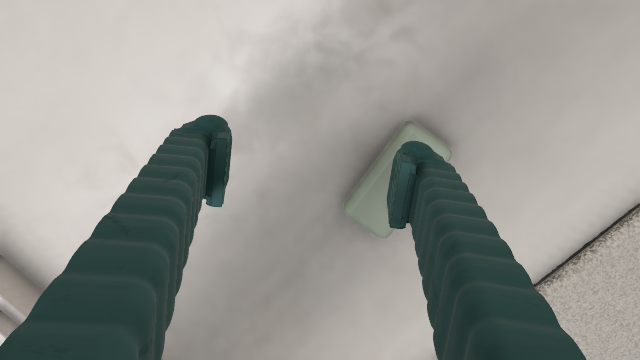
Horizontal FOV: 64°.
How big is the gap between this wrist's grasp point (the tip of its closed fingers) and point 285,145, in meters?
0.150

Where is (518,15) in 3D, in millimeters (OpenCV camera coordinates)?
(165, -137, 424)

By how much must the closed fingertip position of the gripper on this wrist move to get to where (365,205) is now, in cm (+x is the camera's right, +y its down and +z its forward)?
(4.5, 2.8, 13.5)

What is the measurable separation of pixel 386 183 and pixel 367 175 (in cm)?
1.8

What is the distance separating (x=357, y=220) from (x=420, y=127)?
96 mm

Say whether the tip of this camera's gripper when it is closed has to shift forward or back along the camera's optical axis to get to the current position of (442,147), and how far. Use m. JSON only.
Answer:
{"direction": "forward", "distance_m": 0.125}

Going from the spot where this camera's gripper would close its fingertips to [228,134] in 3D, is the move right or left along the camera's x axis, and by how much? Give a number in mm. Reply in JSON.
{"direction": "left", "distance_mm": 44}

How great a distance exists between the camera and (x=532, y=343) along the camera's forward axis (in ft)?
0.350

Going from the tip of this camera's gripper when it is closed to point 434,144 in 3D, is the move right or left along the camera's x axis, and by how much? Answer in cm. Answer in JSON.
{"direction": "right", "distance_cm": 10.1}

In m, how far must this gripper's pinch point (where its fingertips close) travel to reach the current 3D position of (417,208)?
0.080

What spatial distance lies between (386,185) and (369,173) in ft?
0.058

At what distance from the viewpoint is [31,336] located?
87mm

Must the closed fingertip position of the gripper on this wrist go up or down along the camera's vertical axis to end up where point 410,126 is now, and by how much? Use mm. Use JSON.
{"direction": "up", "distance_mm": 38}

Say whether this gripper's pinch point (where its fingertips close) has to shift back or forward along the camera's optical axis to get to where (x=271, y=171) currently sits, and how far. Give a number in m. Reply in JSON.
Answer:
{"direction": "forward", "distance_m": 0.152}

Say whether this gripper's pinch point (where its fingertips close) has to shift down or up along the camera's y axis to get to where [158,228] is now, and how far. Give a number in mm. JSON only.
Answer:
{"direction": "down", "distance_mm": 19}

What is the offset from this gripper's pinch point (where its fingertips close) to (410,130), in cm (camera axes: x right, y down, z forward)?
(8.1, -3.5, 12.0)

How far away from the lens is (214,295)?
1.589 feet

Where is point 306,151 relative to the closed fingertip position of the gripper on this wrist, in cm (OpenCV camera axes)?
(-0.6, -1.9, 14.8)

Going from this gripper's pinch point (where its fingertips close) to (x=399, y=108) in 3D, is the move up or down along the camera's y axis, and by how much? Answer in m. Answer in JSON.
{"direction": "up", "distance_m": 0.056}

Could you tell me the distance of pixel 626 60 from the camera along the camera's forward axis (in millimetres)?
434
